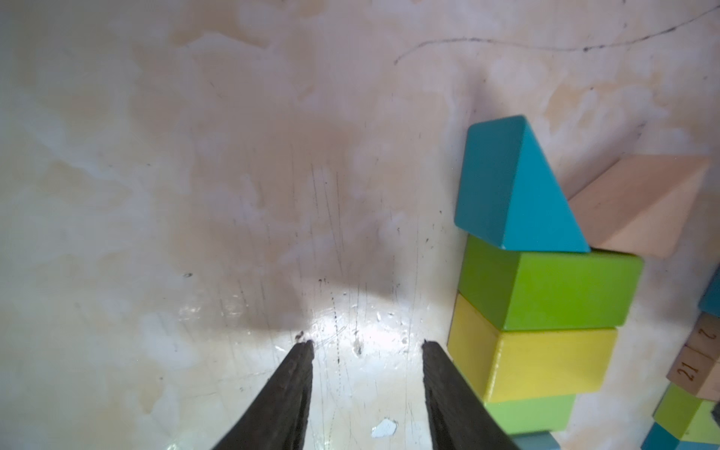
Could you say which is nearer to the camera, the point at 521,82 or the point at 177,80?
the point at 177,80

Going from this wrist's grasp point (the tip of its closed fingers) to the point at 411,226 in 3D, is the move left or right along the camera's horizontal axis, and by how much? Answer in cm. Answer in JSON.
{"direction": "right", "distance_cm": 2.1}

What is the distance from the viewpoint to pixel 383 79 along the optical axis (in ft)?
0.307

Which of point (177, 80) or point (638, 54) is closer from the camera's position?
point (177, 80)

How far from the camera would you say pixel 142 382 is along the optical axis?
0.321 feet

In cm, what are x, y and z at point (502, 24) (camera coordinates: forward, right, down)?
(9.9, 5.5, -7.1)

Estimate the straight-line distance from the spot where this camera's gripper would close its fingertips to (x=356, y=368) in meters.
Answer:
0.027

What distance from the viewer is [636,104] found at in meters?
0.120

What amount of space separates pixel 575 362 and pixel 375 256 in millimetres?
92

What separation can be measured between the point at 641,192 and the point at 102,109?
197 millimetres

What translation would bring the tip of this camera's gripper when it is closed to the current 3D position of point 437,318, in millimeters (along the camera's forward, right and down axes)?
(26, 36, -4)

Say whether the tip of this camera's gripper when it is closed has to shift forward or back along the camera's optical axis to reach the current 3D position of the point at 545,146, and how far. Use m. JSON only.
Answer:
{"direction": "forward", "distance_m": 0.019}

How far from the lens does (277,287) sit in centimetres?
10.1

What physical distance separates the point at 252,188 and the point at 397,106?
6.2cm

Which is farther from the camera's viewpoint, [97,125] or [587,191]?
[587,191]

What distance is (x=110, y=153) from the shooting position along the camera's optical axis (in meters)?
0.080

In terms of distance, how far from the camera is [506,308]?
91 millimetres

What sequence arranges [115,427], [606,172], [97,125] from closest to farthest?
[97,125], [115,427], [606,172]

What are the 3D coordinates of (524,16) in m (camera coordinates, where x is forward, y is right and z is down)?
(0.100, 0.065, -0.074)

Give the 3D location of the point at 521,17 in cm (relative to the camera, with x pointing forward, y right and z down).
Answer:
(10.0, 6.3, -7.4)

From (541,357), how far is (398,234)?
0.236 feet

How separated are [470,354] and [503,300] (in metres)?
0.031

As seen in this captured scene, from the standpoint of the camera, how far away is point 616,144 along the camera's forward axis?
12.3 cm

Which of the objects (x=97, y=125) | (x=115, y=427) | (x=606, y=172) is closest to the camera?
(x=97, y=125)

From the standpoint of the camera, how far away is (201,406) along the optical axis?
0.105 metres

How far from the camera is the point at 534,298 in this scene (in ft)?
0.302

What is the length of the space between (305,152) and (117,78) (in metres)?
0.059
